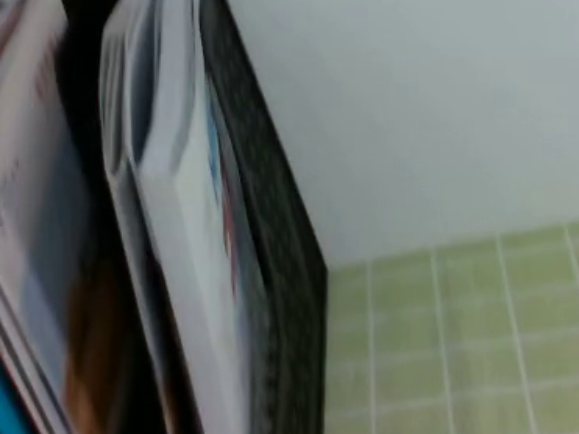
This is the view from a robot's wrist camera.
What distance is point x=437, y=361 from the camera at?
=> About 58.8 cm from the camera.
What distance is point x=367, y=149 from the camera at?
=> About 61.1 cm from the camera.
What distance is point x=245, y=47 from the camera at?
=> About 56.9 cm from the camera.
